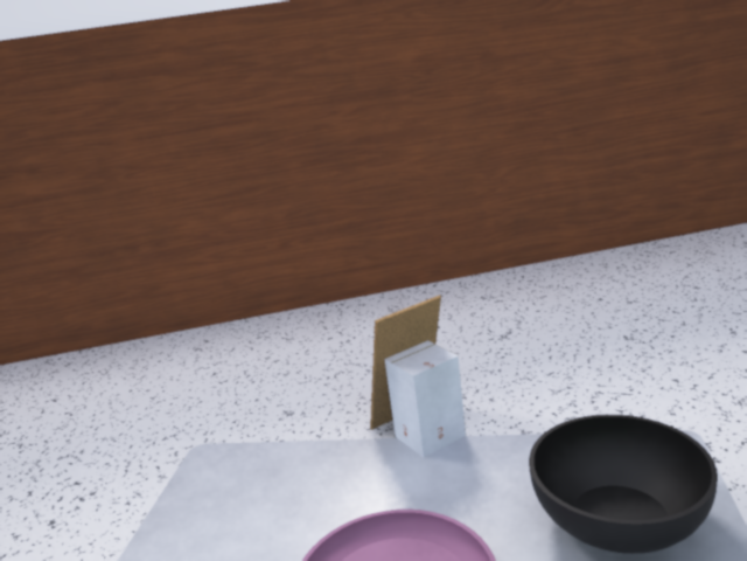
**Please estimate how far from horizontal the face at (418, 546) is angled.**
0 degrees

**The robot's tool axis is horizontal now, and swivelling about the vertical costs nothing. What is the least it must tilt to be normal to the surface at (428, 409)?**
0 degrees

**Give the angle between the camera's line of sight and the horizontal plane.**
21 degrees

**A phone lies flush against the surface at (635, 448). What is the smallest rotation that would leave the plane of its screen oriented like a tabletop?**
63 degrees

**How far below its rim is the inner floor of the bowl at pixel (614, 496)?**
52 millimetres

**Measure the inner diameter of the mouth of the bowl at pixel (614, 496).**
134 millimetres

